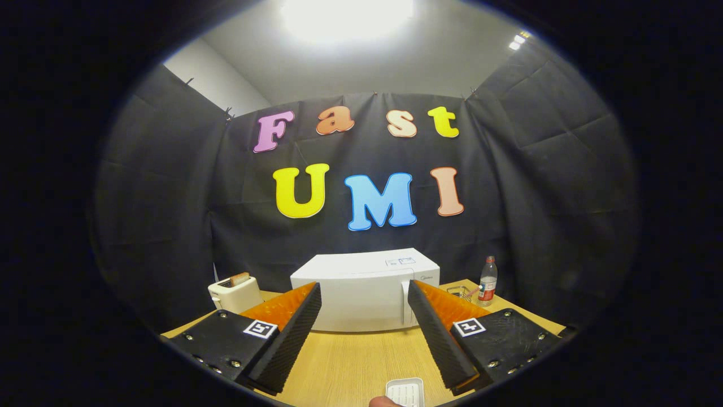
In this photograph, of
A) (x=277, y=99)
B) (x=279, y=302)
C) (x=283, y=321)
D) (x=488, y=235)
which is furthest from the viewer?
(x=277, y=99)

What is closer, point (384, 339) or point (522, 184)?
point (384, 339)

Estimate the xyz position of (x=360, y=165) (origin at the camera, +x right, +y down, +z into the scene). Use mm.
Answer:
(-34, -270, 929)

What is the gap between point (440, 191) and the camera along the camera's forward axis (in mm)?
918

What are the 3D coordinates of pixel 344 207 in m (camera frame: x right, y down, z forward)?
(-0.107, -0.018, 0.897)

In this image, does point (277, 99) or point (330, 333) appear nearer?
point (330, 333)

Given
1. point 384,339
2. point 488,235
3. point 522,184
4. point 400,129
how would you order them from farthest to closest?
point 400,129
point 488,235
point 522,184
point 384,339

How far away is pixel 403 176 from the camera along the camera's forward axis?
92.6cm

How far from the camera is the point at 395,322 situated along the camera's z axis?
43.1 centimetres

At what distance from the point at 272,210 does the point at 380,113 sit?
89.4cm

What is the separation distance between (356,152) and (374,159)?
0.353 feet

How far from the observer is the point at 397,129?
3.173 feet

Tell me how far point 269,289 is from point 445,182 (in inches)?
45.59

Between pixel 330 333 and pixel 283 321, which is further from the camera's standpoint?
pixel 330 333

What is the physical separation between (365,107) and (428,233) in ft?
3.050

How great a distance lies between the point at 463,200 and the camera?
2.992 feet

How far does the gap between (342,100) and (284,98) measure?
1.815 meters

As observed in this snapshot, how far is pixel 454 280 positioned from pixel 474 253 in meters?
0.196

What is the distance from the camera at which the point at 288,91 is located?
1.902 m

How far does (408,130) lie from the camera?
96.9cm

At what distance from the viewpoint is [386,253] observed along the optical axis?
642 millimetres

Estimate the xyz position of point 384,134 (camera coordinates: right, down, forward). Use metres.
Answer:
(0.099, -0.495, 0.958)

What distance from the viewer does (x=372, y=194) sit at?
2.978 feet
